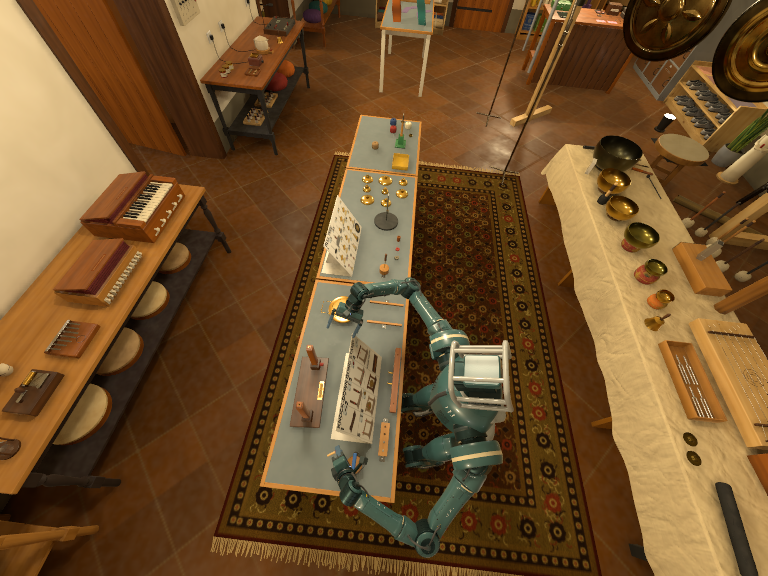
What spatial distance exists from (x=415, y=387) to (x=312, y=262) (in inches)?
57.21

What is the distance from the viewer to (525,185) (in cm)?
372.9

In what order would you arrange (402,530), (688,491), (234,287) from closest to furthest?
(402,530)
(688,491)
(234,287)

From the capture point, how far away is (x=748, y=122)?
13.130 feet

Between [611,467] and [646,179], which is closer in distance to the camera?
[611,467]

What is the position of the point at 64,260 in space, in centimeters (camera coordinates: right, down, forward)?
(-197.8, -17.0, 194.9)

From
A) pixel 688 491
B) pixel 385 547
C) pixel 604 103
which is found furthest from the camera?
pixel 604 103

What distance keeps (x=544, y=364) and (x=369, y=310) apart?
63.06 inches

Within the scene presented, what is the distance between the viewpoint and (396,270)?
2002 millimetres

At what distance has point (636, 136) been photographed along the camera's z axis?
4460 mm

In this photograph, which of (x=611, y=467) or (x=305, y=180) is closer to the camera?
(x=611, y=467)

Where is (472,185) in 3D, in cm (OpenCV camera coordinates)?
(103.1, -119.4, 366.6)

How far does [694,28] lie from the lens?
2.84 meters

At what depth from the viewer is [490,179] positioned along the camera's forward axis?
3.75m

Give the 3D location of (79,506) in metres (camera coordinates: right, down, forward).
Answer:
(-1.809, 1.298, 1.870)

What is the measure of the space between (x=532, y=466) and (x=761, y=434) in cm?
114.6

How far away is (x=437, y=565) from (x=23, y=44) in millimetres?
3662

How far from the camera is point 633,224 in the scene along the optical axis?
7.569 feet

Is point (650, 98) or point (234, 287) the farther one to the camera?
point (650, 98)

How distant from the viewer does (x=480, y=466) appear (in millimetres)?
1039

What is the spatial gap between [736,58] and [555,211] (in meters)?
1.79

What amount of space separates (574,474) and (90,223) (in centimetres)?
350.4

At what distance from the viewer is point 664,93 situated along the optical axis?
16.391ft
